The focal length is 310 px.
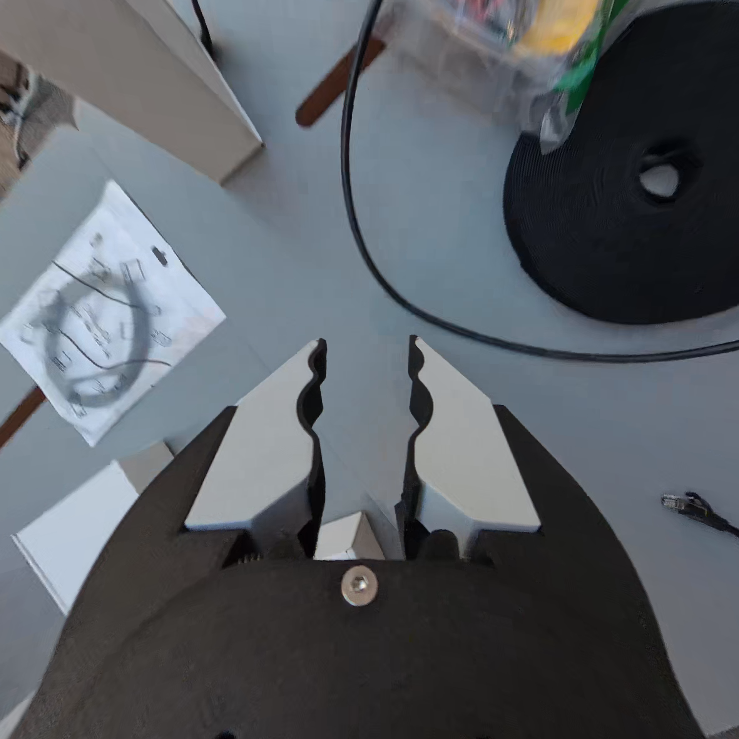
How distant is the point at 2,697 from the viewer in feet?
1.373

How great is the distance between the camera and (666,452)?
0.230m

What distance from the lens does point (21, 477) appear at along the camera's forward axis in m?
0.364

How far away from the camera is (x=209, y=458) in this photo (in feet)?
0.253

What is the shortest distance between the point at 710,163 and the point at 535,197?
0.326 feet

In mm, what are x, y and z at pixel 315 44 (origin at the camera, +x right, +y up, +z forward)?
(-43, 255, 243)

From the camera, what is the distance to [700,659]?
242mm

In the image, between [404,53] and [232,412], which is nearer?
[232,412]

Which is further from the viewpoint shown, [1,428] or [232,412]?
[1,428]

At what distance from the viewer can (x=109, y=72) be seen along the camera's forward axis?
151 mm

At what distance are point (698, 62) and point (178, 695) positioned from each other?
0.348 meters

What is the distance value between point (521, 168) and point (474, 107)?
0.062 m

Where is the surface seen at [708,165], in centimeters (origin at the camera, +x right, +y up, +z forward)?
(20.8, 12.5, 19.0)

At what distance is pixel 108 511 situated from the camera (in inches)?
10.90

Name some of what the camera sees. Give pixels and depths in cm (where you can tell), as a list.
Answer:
- black cable [361,246]
- grey table [280,248]: 26.9 cm
- printed sheet [104,311]: 31.2 cm
- cable plug [679,504]
- black tape roll [624,224]: 20.2 cm

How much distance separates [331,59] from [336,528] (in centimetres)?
38.6

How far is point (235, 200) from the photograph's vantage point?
0.270 m

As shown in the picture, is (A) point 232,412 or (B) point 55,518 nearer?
(A) point 232,412
